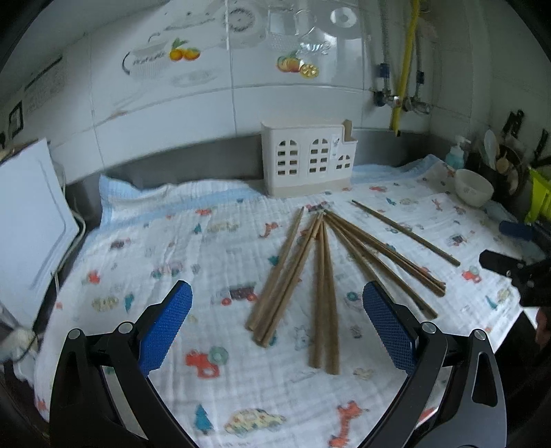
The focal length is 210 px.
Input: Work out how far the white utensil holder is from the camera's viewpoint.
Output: In this image, the depth of the white utensil holder is roughly 383mm.
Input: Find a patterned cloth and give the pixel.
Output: (207, 248)
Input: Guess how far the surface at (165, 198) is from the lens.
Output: The z-distance from the camera to the surface at (165, 198) is 399mm.
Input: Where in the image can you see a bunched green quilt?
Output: I can't answer that: there isn't a bunched green quilt in the photo.
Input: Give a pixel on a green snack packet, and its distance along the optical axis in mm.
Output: There isn't a green snack packet in this view.
